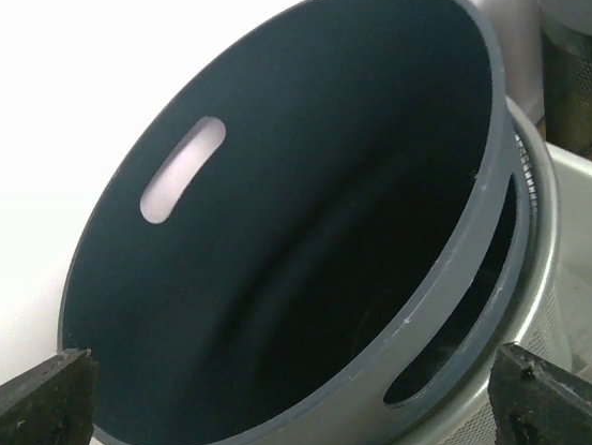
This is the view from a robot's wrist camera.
Given pixel (539, 277) and the dark grey container at (300, 283), return the one farther from the camera.
The dark grey container at (300, 283) is the more distant one.

depth of pixel (78, 399)
Depth: 8.7 cm.

So is the basket at (543, 251) further from the camera than 20 cm, would you say?
No.

What is the true 3D distance from the dark grey container at (300, 283) to the basket at (543, 251)?
Looks like 20.8 cm.

Which one is less deep in the scene, pixel (513, 28) or pixel (298, 102)?
Pixel (298, 102) is in front.

is pixel (358, 241) more distant from the lens than pixel (164, 237)
Yes.

distance pixel (298, 102) and pixel (342, 205)
8.7 cm or so.

Using depth, how far is pixel (358, 241) from pixel (513, 28)?
Estimated: 34.9 cm.

